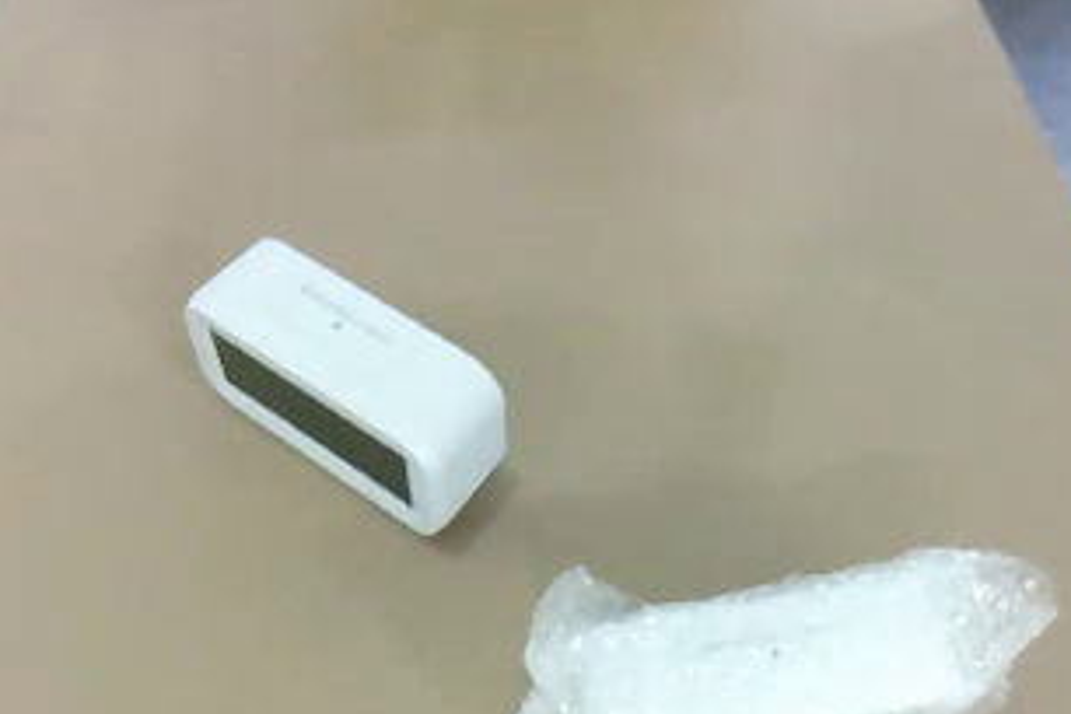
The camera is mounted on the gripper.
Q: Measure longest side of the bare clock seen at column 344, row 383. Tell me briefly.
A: 14.0cm or so.
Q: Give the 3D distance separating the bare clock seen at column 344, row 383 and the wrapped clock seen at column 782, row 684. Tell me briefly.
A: Straight line: 19.9cm.
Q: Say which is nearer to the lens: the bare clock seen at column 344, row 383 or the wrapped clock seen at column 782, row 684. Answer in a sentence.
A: The wrapped clock sits closer.
